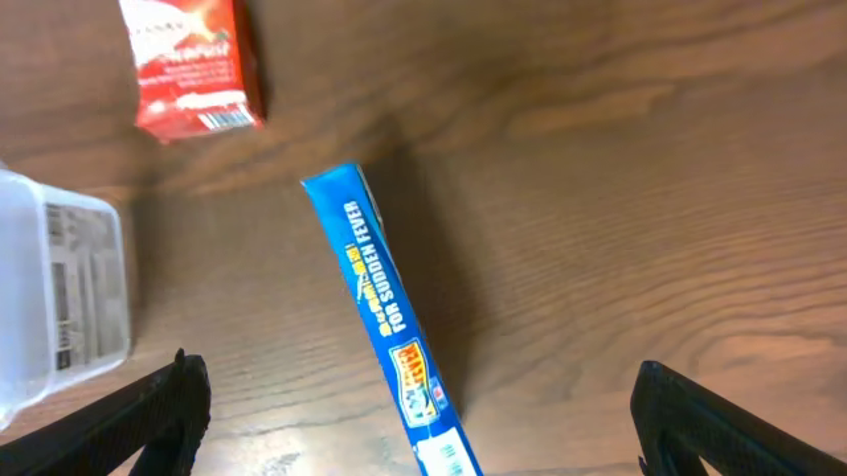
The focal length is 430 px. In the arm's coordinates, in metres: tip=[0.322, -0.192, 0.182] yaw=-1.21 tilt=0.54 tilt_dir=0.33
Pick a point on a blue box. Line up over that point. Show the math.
Blue box: pixel (385, 317)
Where the gripper would land: (416, 341)
Error right in the image ~ -0.013 m
Error up in the image ~ 0.010 m
Image right, in the arm's axes = (cos(yaw), sin(yaw)) = (cos(-1.21), sin(-1.21)) = (0.353, -0.936)
Image up, in the arm's axes = (-sin(yaw), cos(yaw)) = (0.936, 0.353)
Move = error right * image right + error up * image up = -0.013 * (0.353, -0.936) + 0.010 * (0.936, 0.353) = (0.005, 0.016) m
Goal = tip + move = (0.322, -0.192) + (0.005, 0.016) = (0.327, -0.176) m
Length of the move = sqrt(0.005**2 + 0.016**2) = 0.017 m
Lined up before the move (within 0.02 m)? 0.017 < 0.02, so yes
